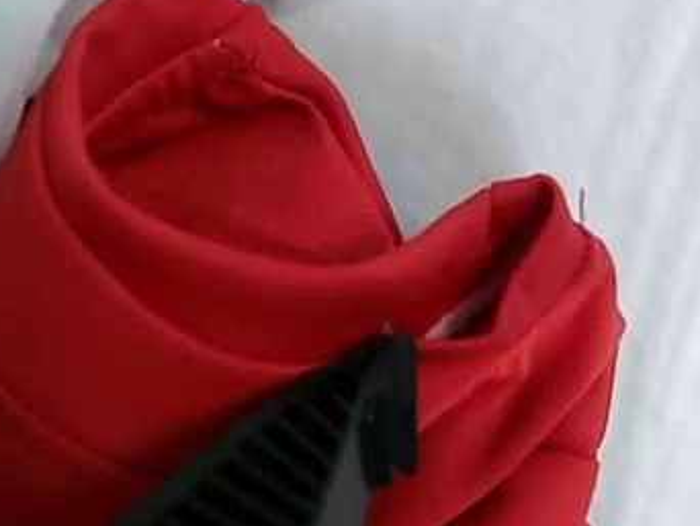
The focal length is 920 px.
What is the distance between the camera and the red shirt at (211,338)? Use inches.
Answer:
approximately 4.6 in
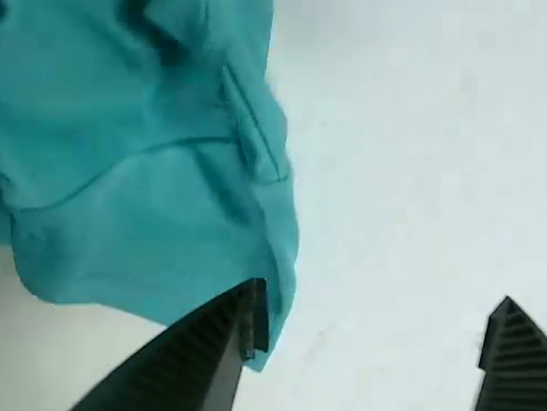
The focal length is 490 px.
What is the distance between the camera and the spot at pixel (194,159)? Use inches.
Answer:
approximately 8.0 in
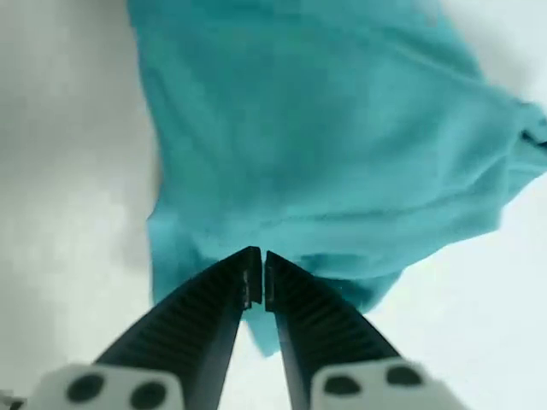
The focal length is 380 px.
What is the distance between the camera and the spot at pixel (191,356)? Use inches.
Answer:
approximately 3.3 in
